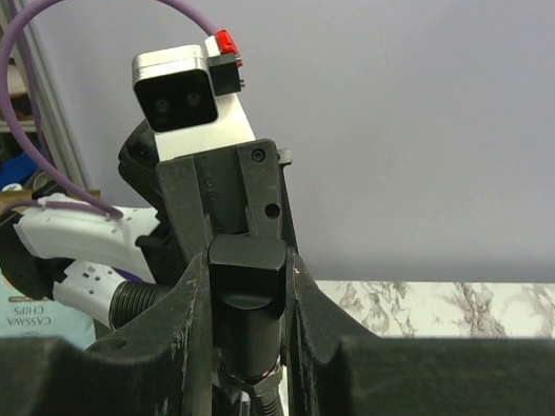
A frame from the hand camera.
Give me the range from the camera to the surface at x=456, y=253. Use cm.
From the viewpoint of this photo, the surface at x=456, y=253 is 77.5 centimeters away.
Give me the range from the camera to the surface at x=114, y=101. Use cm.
From the viewpoint of this photo, the surface at x=114, y=101 is 60.8 centimeters away.
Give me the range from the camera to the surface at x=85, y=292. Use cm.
From the viewpoint of this photo, the surface at x=85, y=292 is 48.5 centimeters away.
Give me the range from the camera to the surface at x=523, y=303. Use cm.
From the viewpoint of this photo, the surface at x=523, y=303 is 73.5 centimeters away.
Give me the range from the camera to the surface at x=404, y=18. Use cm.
From the viewpoint of this photo, the surface at x=404, y=18 is 53.1 centimeters away.
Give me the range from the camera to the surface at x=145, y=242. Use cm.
From the viewpoint of this photo, the surface at x=145, y=242 is 36.9 centimeters away.
